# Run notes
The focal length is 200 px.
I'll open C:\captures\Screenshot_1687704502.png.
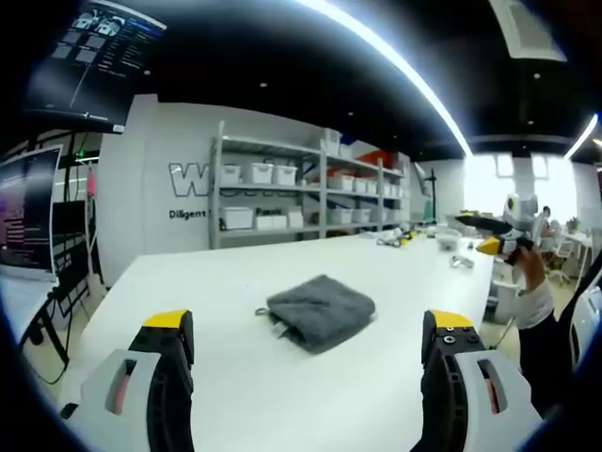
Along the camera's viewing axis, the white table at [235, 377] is 0.22 m out.
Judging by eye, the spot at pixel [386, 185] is 4.19 m from the camera.
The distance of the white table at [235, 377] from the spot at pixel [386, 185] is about 4.56 m.
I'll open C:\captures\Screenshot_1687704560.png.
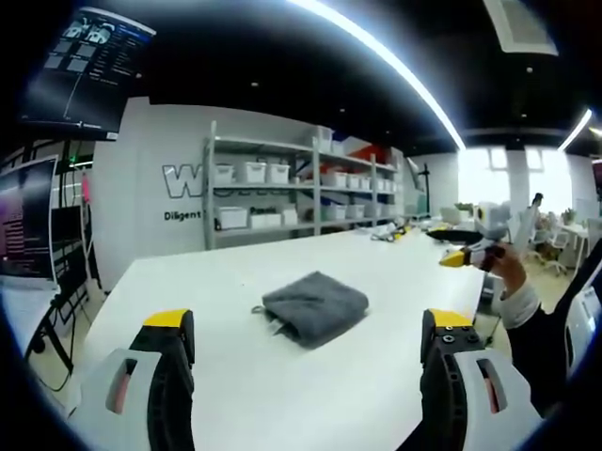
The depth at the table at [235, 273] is 0.72 m.
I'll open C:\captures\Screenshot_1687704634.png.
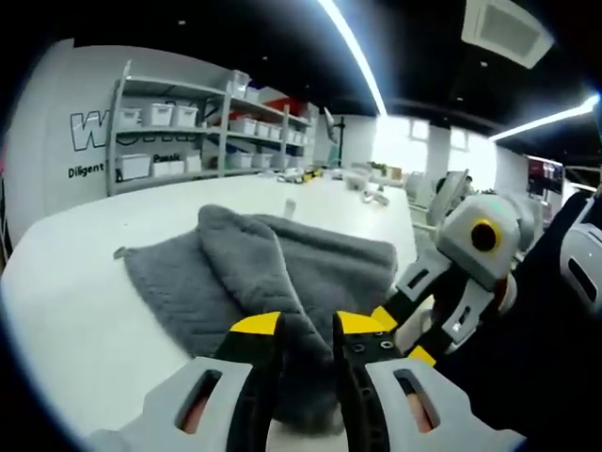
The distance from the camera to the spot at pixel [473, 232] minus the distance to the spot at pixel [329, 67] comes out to -2.84 m.
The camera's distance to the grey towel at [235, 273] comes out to 0.21 m.
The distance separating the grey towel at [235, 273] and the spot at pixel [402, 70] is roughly 4.22 m.
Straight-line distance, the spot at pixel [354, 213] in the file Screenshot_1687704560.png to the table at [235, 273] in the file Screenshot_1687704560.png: 3.27 m.
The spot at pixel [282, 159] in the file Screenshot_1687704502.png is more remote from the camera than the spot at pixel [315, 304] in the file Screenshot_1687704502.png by 2.82 m.
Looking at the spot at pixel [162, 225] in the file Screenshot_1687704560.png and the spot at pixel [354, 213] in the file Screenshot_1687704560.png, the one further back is the spot at pixel [354, 213] in the file Screenshot_1687704560.png.
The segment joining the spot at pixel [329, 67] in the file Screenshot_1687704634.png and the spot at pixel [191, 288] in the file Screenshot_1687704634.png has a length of 4.18 m.
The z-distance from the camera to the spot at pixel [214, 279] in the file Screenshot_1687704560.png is 0.64 m.
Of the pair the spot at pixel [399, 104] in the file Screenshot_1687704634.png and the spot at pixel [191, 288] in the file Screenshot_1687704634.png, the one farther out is the spot at pixel [399, 104] in the file Screenshot_1687704634.png.
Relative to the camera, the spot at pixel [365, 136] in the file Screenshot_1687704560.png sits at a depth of 4.59 m.
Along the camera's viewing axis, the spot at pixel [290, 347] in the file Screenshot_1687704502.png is 0.31 m out.
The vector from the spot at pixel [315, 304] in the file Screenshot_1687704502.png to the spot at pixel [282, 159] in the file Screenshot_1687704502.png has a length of 3.11 m.
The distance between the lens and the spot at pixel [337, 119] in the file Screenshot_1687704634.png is 5.68 m.
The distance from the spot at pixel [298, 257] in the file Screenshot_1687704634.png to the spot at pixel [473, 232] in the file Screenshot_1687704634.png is 0.23 m.
